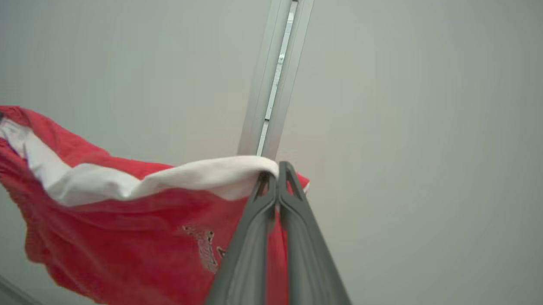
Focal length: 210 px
1. Guess how far the spot at (x=348, y=246) is from the lens. Reply in plain English.
Somewhere near 38.3 cm.
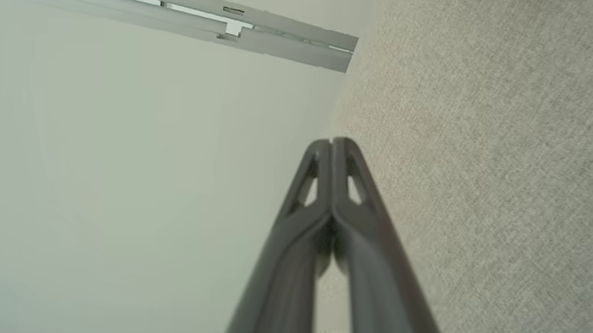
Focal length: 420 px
2. Guess how far the spot at (x=189, y=322) is from the lens. Reply in plain English.
Somewhere near 123.0 cm.
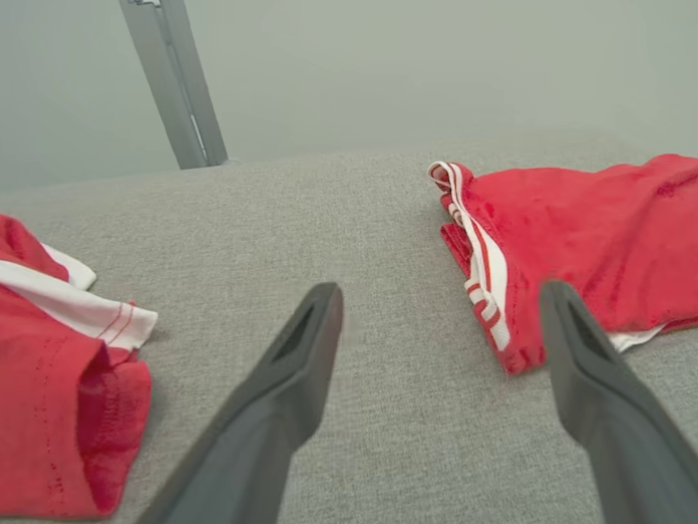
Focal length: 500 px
3. Guess how far the spot at (x=402, y=161) is from the lens. Reply in plain English.
Somewhere near 42.2 cm.
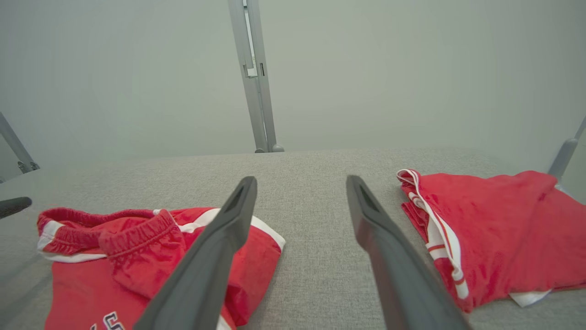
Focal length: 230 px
4. Guess how far the spot at (x=313, y=208) is from the lens. Reply in plain English.
Somewhere near 28.3 cm.
